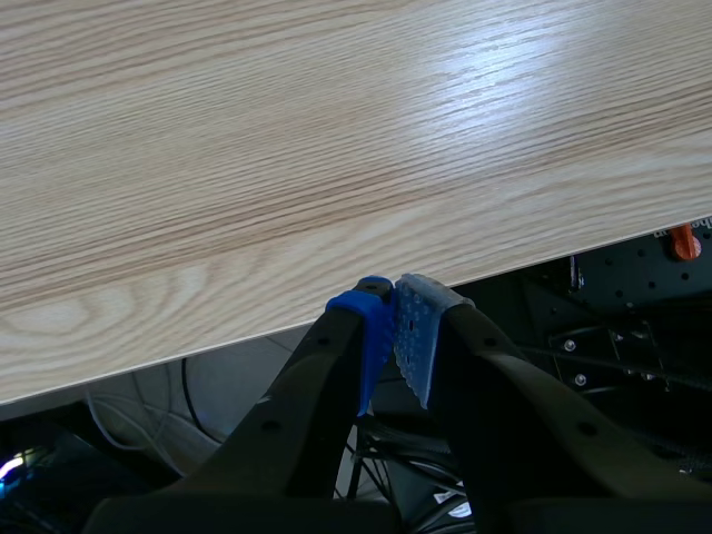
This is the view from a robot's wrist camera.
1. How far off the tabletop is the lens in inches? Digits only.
6.9
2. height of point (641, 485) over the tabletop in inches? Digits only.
4.6
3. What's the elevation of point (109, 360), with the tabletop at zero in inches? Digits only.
0.0
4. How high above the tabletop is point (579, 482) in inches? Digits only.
4.5
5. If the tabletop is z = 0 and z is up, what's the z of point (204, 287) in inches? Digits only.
0.0
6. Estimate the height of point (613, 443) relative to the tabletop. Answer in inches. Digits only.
4.3
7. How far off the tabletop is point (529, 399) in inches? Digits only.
4.0
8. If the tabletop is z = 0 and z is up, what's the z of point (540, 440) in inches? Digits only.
4.1
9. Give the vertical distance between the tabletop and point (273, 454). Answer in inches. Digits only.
4.5
